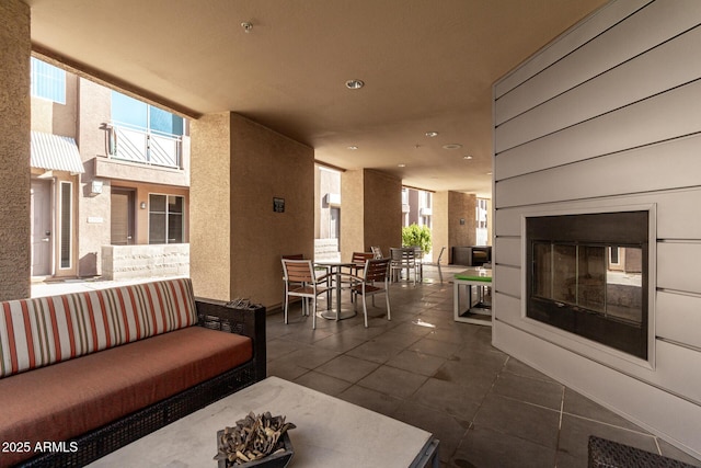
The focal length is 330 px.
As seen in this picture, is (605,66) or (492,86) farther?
(492,86)

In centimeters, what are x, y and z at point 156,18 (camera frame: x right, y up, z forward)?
(-141, 157, 239)

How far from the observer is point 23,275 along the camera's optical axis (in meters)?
2.21

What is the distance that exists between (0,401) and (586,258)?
3.55 m

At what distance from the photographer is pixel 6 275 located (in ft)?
6.93

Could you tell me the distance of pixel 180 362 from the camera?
1896mm

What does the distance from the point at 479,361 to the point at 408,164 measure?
17.4ft

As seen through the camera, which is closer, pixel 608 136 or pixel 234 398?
pixel 234 398

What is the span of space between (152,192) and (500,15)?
9.88 metres

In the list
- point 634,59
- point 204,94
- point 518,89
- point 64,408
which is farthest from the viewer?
point 204,94

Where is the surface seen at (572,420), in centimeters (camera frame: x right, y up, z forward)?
(140, -118, 207)

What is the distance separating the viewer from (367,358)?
307 cm

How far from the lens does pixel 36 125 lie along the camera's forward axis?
7.12 meters

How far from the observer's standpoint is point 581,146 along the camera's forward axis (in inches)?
97.0

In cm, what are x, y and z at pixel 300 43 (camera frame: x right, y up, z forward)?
(-41, 157, 271)

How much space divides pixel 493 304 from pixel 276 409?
9.01 feet

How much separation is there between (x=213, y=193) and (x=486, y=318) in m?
4.06

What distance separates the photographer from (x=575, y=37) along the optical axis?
2.50 metres

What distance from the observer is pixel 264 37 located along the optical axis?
2.63 m

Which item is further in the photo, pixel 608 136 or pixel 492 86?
pixel 492 86

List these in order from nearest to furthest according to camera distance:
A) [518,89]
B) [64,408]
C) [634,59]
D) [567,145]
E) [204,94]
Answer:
[64,408] < [634,59] < [567,145] < [518,89] < [204,94]

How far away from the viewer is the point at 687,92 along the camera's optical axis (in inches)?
72.2

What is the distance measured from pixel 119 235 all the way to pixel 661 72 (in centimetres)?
1071
